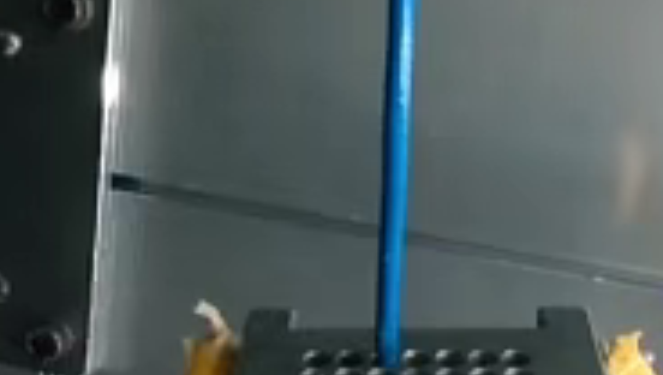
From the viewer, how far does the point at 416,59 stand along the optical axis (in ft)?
0.79

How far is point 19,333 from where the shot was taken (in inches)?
10.65

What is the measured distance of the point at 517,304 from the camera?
24.5cm

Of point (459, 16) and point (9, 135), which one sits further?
point (9, 135)

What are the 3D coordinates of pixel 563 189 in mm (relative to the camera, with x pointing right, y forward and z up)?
(52, 238, 0)

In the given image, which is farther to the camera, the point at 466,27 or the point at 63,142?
the point at 63,142

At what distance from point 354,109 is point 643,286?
7.6 centimetres

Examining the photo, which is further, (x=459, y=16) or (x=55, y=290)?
(x=55, y=290)

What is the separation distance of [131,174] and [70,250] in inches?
0.94

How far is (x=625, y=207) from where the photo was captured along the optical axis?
0.23 meters

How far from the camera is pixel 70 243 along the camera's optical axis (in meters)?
0.26

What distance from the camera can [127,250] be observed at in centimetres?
26.5

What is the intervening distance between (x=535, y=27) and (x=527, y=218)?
4.2 cm

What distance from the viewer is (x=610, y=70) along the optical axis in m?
0.23

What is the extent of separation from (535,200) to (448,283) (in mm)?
28

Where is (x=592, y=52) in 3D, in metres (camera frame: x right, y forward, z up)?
(0.056, 0.231, 0.029)

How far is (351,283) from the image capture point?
25.4 cm
